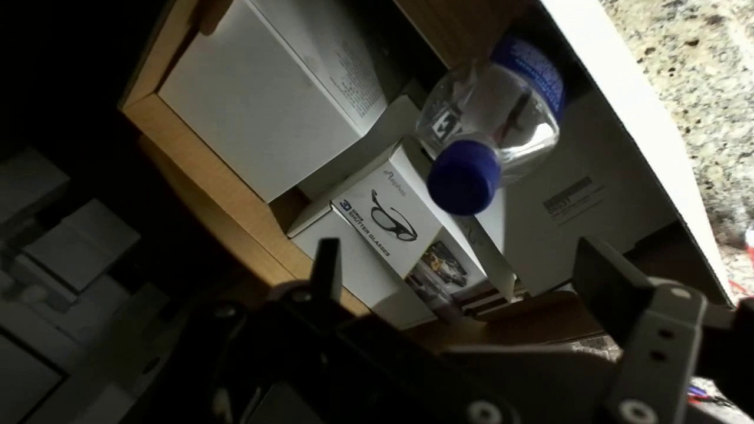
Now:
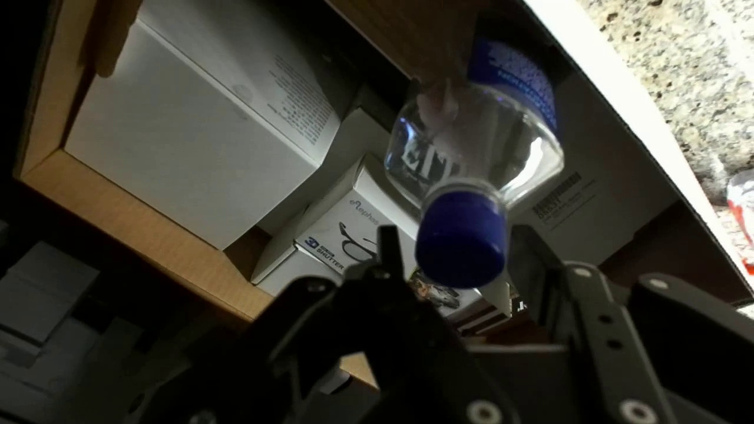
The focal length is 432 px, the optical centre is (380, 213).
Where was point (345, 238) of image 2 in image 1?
[375, 205]
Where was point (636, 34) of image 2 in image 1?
[671, 70]
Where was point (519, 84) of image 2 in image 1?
[531, 71]
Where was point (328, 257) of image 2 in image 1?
[357, 221]
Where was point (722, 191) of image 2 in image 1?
[741, 233]
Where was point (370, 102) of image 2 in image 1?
[415, 91]
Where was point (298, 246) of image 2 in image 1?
[333, 207]
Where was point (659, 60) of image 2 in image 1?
[690, 97]
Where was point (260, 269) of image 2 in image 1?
[296, 224]
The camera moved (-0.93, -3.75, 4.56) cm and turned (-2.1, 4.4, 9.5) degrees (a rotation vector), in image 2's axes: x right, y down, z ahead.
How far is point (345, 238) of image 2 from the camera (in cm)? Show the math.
Match in image 1: (375, 205)
Lens distortion: small
With the camera's turn undone = (375, 205) rotated by (2.1, -4.4, -9.5) degrees = (339, 193)
Disparity in y = 193 - 238 = -45 px
Pixels from centre = 193 - 213 = -20 px
Depth = (focal length * move down - pixels from centre * move ahead) / disparity = (432 * (-3.75) - (-20) * 4.56) / (-45) = (-1620 - (-91.2)) / (-45) = -1528.8 / (-45) = 34.0 cm
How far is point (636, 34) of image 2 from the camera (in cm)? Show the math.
Match in image 1: (671, 70)
Lens distortion: small
With the camera's turn undone = (671, 70) rotated by (2.1, -4.4, -9.5) degrees = (601, 17)
Disparity in x = 601 - 636 = -35 px
Pixels from centre = 601 - 380 = 221 px
Depth = (focal length * move right - pixels from centre * move ahead) / disparity = (432 * (-0.93) - 221 * 4.56) / (-35) = (-401.76 - 1007.76) / (-35) = -1409.52 / (-35) = 40.3 cm
